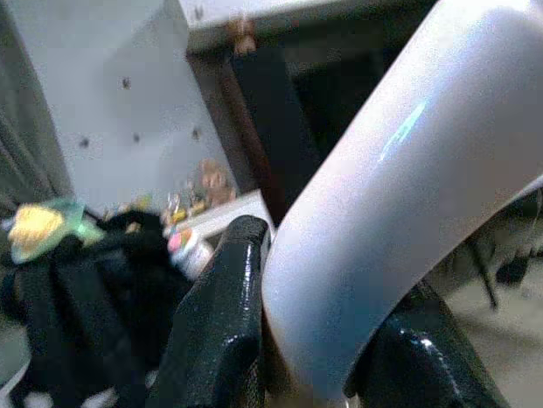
[request] Depth estimate for pixel column 325, row 366, please.
A) 2.5 in
B) 1.2 in
[reply] A
[request] Compute the depth difference, pixel column 17, row 296 minus pixel column 320, row 362.
A) 17.1 in
B) 27.8 in
[reply] A
[request] Along the viewing direction, how far away is pixel column 224, row 239?
A) 3.0 in
B) 1.7 in
[reply] A
[request] Estimate how far from the lens pixel column 300, row 199 is.
A) 2.6 in
B) 1.6 in
C) 7.3 in
D) 4.4 in
[reply] A
[request] i need the depth for pixel column 273, row 324
A) 1.8 in
B) 2.5 in
[reply] B
